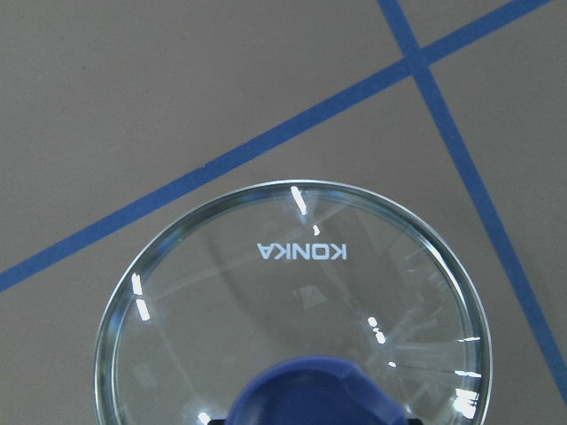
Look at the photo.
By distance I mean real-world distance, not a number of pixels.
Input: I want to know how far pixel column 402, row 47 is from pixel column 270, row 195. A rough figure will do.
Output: 11 cm.
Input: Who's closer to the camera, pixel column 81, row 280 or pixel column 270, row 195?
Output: Pixel column 270, row 195.
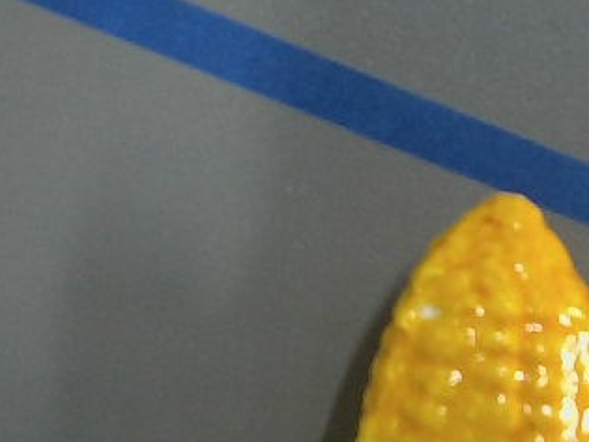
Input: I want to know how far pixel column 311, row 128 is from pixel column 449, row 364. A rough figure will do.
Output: 5 cm.
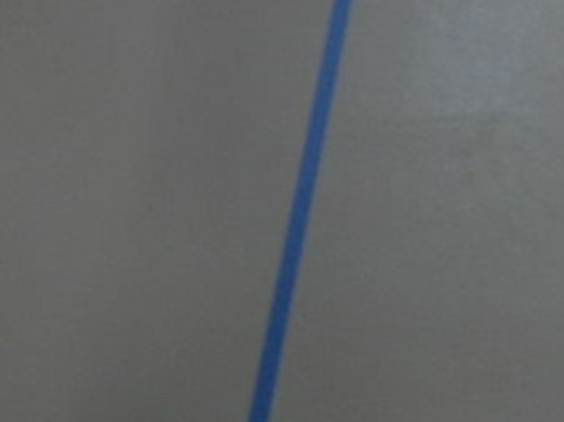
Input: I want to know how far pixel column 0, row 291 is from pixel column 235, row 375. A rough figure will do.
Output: 14 cm.
